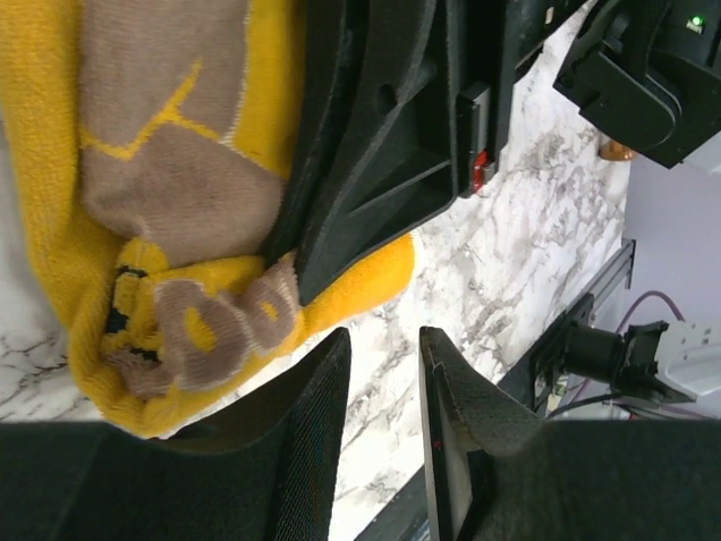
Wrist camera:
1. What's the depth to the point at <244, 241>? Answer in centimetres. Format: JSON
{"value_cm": 18.1}
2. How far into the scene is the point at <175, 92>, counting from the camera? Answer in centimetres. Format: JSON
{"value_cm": 16.1}
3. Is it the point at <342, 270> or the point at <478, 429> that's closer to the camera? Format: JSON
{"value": "point at <478, 429>"}
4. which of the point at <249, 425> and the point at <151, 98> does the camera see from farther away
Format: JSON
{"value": "point at <151, 98>"}
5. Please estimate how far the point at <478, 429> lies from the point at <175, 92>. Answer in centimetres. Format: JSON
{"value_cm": 14.2}
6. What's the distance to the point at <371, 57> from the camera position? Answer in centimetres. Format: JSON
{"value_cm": 15.5}
